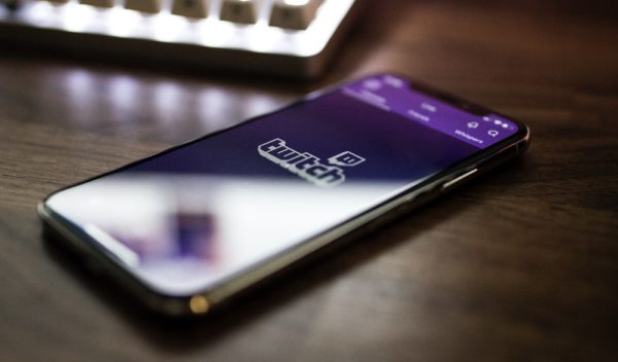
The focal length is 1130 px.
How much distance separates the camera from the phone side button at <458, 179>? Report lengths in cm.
35.2 centimetres.
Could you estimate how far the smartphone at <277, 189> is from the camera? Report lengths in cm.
33.9 centimetres.
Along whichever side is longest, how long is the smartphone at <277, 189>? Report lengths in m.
0.140 metres.
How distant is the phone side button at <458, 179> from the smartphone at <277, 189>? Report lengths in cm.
5.8 centimetres.
